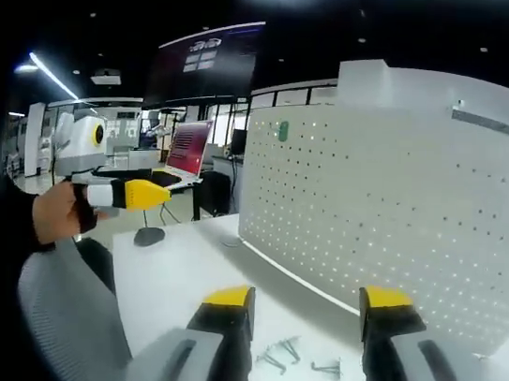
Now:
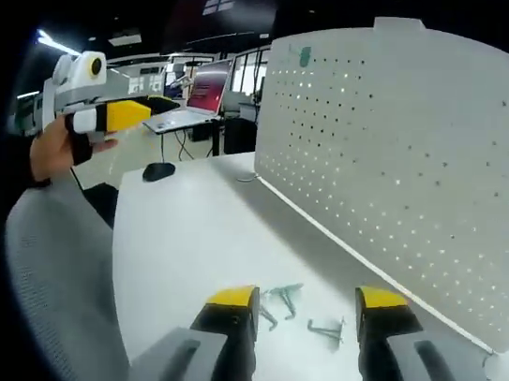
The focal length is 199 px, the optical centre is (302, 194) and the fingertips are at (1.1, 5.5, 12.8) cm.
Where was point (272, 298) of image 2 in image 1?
[277, 349]
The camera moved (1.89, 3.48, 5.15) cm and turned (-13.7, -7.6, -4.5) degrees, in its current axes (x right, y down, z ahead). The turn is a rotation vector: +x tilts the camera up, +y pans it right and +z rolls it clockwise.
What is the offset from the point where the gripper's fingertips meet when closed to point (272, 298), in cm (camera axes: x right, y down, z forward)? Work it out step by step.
In image 1: (277, 349)
Lens distortion: too large to triangulate
Depth ≈ 23.0 cm
Right of the camera ≈ -3.9 cm
Down from the camera ≈ 13.4 cm
From the fingertips = (right, down, depth) − fingertips = (-3.9, 13.4, 23.0) − (1.1, 5.5, 12.8) = (-5.0, 7.9, 10.2) cm
Between the fingers? no
